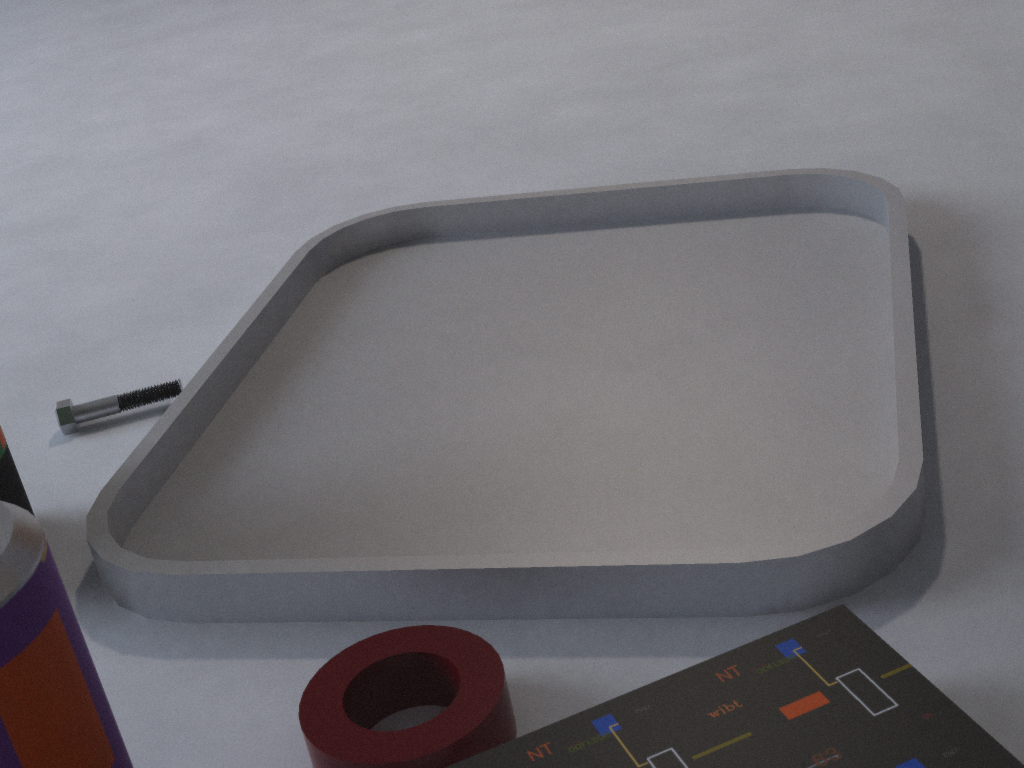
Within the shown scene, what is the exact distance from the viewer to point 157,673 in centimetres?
44.7

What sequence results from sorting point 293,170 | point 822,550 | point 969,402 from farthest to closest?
point 293,170
point 969,402
point 822,550

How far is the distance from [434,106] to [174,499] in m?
0.465

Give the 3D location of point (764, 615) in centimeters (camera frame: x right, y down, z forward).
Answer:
(7.3, 6.7, 42.1)

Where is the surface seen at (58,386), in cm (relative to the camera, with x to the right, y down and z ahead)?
(-20.2, 0.1, 65.0)

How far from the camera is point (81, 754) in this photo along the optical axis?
0.889 feet

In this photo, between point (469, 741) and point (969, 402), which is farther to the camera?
point (969, 402)

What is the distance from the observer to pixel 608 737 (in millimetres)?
350

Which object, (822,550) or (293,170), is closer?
(822,550)

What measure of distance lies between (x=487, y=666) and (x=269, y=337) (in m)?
0.288

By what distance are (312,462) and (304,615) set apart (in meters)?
0.096

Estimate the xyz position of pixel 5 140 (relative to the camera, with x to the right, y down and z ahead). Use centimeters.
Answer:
(-36.4, -17.5, 105.1)

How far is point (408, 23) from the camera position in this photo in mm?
1157

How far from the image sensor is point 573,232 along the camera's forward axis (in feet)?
2.290

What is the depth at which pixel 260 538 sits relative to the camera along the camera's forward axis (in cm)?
50.0

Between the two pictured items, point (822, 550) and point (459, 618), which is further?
point (459, 618)

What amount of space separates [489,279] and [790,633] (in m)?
0.323

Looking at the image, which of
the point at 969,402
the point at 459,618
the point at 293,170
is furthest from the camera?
the point at 293,170

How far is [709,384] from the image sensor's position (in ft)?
1.778

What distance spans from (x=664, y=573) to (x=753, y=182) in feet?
0.998

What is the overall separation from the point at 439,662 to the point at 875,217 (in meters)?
0.342

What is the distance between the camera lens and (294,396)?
593 millimetres

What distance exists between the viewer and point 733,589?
41.8 centimetres
